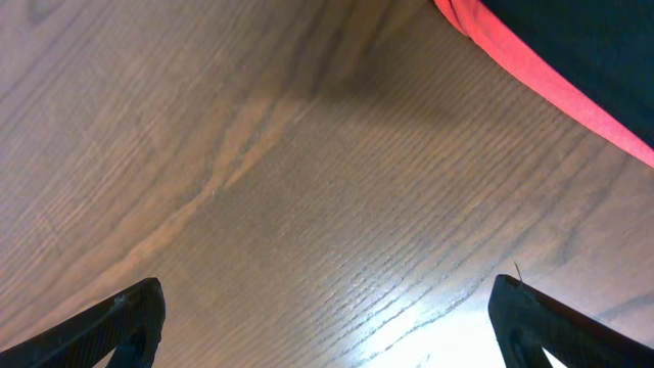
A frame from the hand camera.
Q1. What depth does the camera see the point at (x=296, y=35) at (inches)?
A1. 9.4 inches

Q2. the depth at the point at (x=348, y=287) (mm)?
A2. 235 millimeters

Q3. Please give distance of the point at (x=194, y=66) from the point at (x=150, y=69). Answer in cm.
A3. 4.3 centimeters

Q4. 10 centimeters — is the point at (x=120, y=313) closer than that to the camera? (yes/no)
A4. Yes

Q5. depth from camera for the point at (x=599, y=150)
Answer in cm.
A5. 19.2 centimeters

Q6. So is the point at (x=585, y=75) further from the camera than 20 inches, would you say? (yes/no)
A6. No

